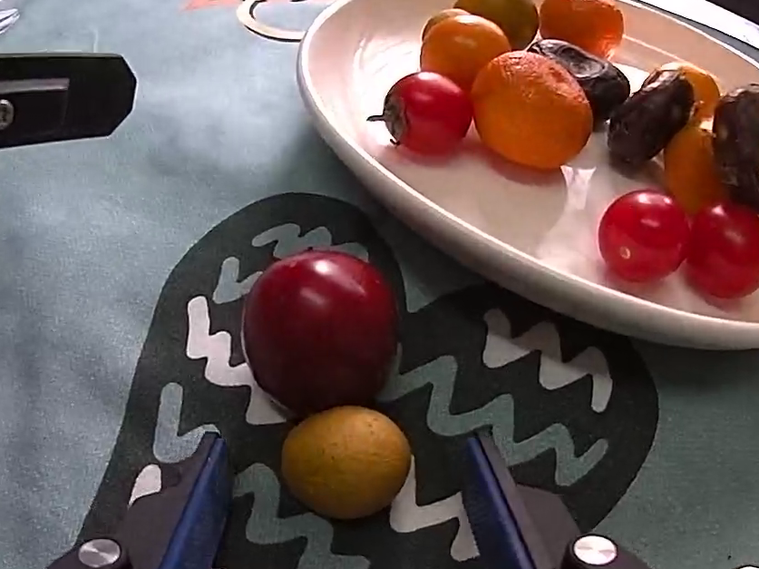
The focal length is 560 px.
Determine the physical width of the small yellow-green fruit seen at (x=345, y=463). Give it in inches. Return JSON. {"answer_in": 1.1}
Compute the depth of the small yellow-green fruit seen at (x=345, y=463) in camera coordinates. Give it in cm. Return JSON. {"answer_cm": 11.1}
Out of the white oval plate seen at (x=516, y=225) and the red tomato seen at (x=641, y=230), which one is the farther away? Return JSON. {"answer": "white oval plate"}
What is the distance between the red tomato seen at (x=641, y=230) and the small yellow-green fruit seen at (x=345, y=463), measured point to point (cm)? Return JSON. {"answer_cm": 10.4}
